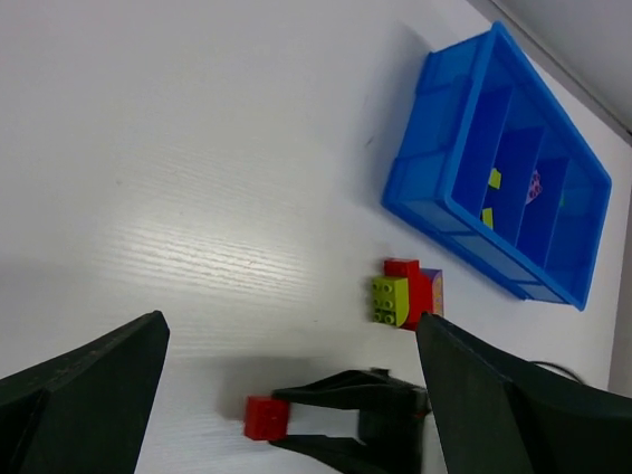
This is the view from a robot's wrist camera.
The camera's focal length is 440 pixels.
> Reading the objects left to right like words in a sentence, does the green block at pixel [391, 306] come after or before the red lego at pixel [267, 414]?
After.
> If a text caption were centered exactly between the red lego at pixel [267, 414] and the green block at pixel [391, 306], on which side of the caption would the green block at pixel [391, 306] be: left or right?
Right.
> Would the blue container at pixel [486, 114] sit on the left once the photo is rotated through 180 degrees?
Yes.
